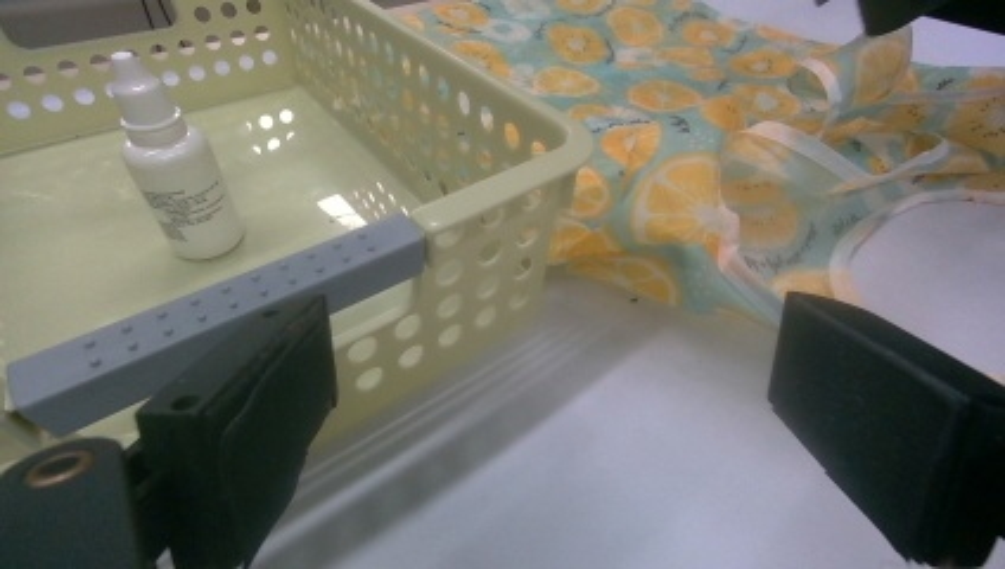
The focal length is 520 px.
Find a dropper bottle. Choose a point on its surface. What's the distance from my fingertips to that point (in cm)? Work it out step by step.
Where the fingertips would meet: at (546, 318), depth ≈ 11.4 cm
Dropper bottle: at (178, 167), depth ≈ 19.8 cm
Forward = object depth - fingertip depth = 19.8 - 11.4 = 8.4 cm
Right of the fingertips ≈ -13.5 cm
Down from the fingertips ≈ -5.3 cm
Distance = √(forward² + right² + down²) = √(8.4² + (-13.5)² + (-5.3)²) = 16.8 cm
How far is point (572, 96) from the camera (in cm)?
35.5
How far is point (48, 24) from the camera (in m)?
1.101
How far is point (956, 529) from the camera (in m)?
0.063
